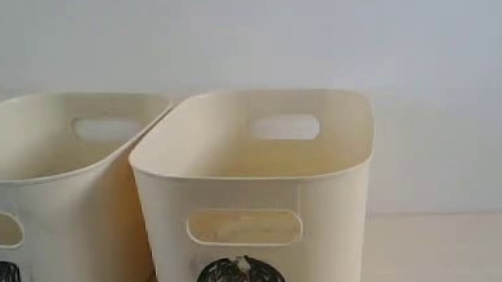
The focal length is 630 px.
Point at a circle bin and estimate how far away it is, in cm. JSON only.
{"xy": [285, 197], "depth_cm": 41.4}
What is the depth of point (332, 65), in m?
0.621
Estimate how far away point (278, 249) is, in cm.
43.9
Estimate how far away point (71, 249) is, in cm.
45.7
